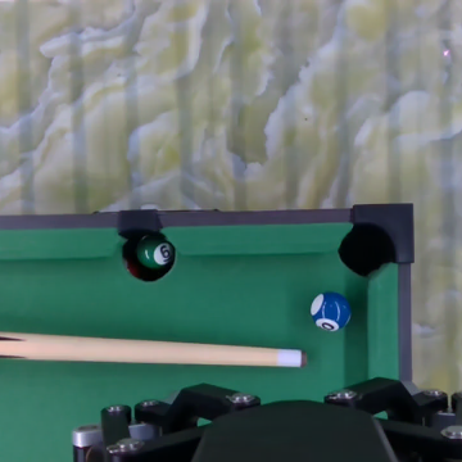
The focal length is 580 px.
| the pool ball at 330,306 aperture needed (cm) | 2.5 |
